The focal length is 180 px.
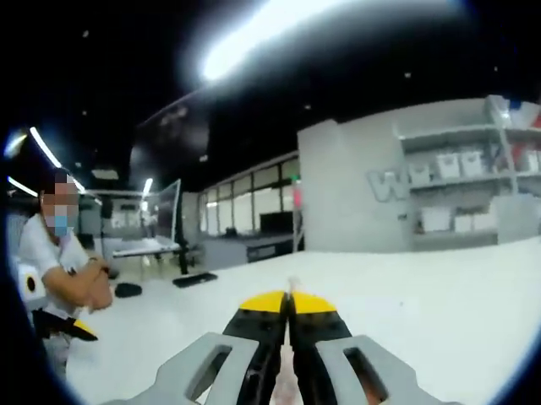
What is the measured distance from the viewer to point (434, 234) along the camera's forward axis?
4.768 ft

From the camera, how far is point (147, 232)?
4.57m

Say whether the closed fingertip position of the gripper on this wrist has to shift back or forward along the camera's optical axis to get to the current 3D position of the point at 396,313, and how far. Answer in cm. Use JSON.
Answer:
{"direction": "forward", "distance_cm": 14.2}

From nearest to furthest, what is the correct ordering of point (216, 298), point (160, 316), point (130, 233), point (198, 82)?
point (160, 316), point (216, 298), point (198, 82), point (130, 233)

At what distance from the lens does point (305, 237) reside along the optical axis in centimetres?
295.1

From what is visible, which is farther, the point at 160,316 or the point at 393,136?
the point at 393,136

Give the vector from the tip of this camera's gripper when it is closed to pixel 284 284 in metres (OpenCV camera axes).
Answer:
(-0.002, 0.193, 0.428)

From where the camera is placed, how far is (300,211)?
9.760ft

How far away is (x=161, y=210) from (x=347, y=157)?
261.1 cm

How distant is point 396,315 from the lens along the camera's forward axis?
264 millimetres

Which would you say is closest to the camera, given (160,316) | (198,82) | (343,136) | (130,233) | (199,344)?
(199,344)

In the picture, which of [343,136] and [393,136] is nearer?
[393,136]

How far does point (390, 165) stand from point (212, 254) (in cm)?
296.6

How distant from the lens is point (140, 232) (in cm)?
457.0

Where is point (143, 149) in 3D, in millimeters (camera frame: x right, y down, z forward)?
(-685, -296, 657)

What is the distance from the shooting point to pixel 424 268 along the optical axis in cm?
48.3

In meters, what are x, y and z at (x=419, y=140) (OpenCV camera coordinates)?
(1.603, -0.802, 1.517)

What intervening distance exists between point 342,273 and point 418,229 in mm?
2041

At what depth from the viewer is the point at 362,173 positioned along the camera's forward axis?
2467 mm

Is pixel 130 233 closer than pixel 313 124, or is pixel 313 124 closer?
pixel 313 124

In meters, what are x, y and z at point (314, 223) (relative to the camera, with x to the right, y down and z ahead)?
(0.534, 0.224, 2.860)

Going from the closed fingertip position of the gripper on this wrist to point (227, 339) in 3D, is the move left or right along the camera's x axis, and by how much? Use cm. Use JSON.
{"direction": "left", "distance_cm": 3.3}

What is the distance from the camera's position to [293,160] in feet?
13.31

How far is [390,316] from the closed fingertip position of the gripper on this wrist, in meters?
0.30

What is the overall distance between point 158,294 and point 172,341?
25.6 cm

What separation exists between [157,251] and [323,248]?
2.54 m

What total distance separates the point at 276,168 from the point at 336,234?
2411 mm
